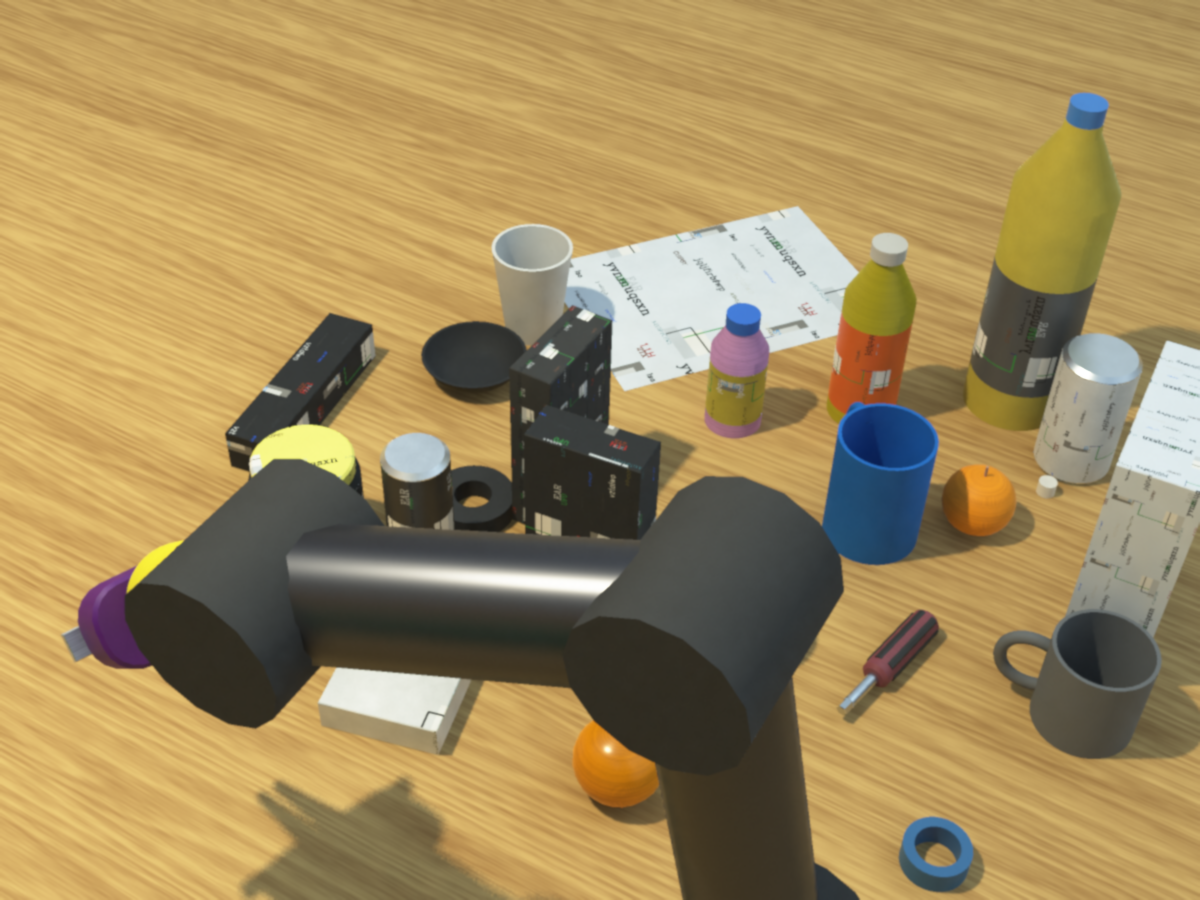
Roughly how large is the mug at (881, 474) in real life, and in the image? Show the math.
Real span: about 13.2 cm
Edge pixels: (866, 564), (893, 405)
Span in the image = sqrt((893 - 866)^2 + (564 - 405)^2) = 161 px
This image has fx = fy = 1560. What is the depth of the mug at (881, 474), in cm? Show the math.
Depth = focal length * real span / span in the image = 1560 * 13.2 / 161 = 127.9 cm
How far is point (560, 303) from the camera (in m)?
1.465
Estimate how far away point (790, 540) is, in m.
0.686
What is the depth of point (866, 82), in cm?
187.2
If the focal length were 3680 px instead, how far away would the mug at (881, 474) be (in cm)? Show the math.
Depth = focal length * real span / span in the image = 3680 * 13.2 / 161 = 301.7 cm
